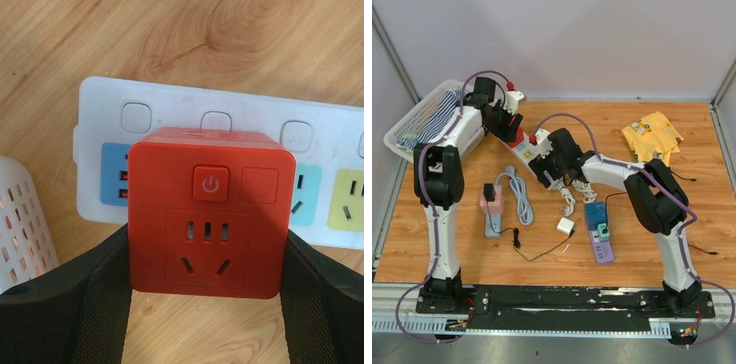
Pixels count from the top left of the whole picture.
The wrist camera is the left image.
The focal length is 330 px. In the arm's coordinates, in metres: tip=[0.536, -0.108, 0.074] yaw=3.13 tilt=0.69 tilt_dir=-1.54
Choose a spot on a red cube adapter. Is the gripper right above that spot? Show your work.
Red cube adapter: at (209, 220)
Where the gripper would land: (208, 226)
Gap right in the image ≈ 0.001 m
Gap up in the image ≈ 0.012 m
Image right, in the arm's axes = (cos(yaw), sin(yaw)) = (cos(3.13), sin(3.13)) = (-1.000, 0.012)
Image up, in the arm's axes = (-sin(yaw), cos(yaw)) = (-0.012, -1.000)
Move = gap right · image right + gap up · image up = 0.001 · (-1.000, 0.012) + 0.012 · (-0.012, -1.000) = (-0.001, -0.012) m
New position = tip + move = (0.536, -0.108) + (-0.001, -0.012) = (0.535, -0.120) m
Distance to move = √((-0.001)² + (-0.012)²) = 0.012 m
Lined up (within 0.02 m)? 0.012 < 0.02, so yes
